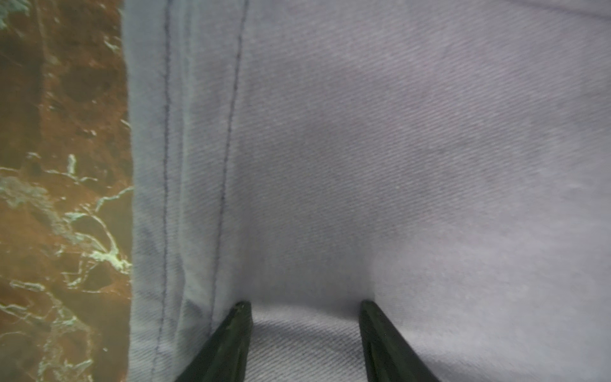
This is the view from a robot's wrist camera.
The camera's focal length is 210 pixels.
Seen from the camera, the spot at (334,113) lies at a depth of 8.6 cm.
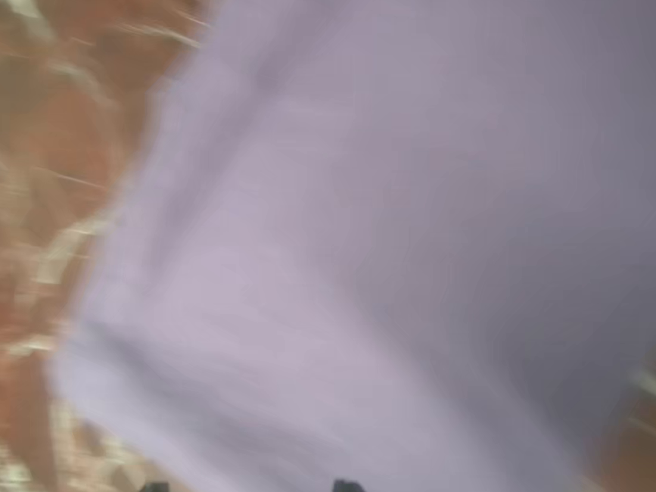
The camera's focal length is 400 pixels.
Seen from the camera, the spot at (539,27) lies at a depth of 20.9 cm.
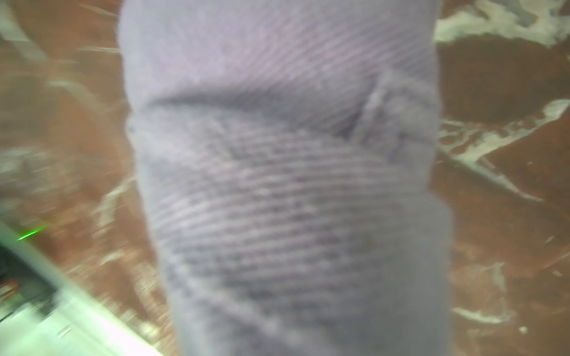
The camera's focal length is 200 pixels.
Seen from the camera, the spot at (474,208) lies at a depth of 13.8 cm.
